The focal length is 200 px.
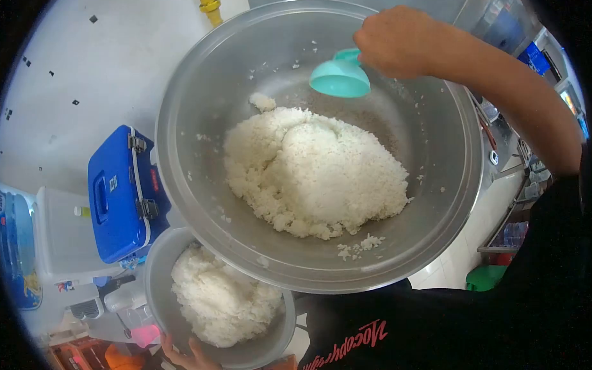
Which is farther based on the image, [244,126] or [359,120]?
[359,120]

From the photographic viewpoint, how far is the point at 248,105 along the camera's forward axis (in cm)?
43.0

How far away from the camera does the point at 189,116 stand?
273 millimetres

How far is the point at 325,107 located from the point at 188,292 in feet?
1.735

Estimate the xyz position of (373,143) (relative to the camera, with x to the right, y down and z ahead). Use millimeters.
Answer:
(135, -72, 322)

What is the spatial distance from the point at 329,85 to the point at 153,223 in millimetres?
437

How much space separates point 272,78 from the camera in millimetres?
423

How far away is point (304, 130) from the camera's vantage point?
31.8cm

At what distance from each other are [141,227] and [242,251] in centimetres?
28.3

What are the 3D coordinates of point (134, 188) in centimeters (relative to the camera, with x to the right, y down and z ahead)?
(-34.9, 0.7, 32.0)

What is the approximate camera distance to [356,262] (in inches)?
8.05

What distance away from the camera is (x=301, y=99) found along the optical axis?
44.9 centimetres

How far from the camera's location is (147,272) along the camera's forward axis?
32.3cm

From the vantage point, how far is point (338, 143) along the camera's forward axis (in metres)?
0.317

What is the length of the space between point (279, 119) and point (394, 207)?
0.864 feet

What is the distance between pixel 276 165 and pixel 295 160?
0.115 feet

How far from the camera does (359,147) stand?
32.0 cm

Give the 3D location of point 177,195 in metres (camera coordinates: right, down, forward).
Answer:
(-0.143, 0.012, 0.206)

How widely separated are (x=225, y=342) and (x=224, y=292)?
170 millimetres
